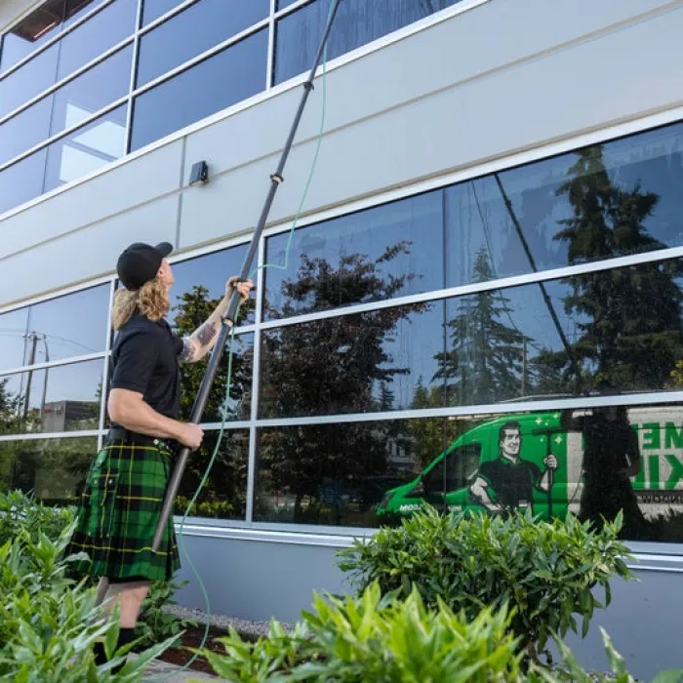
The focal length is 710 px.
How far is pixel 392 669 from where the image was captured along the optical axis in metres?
1.09

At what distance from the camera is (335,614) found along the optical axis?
1235 mm

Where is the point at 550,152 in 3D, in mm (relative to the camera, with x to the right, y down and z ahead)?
(1309, -1181, 4453)

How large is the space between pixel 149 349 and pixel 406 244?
2.59 meters

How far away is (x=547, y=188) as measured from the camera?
4.47 meters

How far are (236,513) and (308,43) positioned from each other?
394 cm

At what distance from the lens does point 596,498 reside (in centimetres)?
396

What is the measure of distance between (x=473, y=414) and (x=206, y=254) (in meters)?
3.13

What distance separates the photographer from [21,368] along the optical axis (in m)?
8.52

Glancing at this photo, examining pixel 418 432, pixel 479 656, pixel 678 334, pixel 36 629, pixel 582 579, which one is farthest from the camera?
pixel 418 432

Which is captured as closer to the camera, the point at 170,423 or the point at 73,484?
the point at 170,423

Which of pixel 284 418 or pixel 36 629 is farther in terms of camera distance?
pixel 284 418

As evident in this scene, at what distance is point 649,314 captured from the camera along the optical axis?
155 inches

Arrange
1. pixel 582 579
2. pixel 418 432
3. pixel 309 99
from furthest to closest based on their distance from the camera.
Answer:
pixel 309 99 > pixel 418 432 > pixel 582 579

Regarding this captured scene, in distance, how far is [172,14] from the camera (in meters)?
7.48

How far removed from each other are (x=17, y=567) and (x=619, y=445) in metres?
3.07

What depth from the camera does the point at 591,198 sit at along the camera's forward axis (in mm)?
4281

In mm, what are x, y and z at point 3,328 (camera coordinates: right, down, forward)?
(-4251, -166, 8953)

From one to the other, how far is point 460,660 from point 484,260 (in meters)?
3.81

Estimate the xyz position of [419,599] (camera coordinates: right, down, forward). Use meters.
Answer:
(0.14, 0.47, 1.30)

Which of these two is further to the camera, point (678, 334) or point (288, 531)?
point (288, 531)

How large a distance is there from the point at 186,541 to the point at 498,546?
348cm

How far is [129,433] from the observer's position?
9.80ft
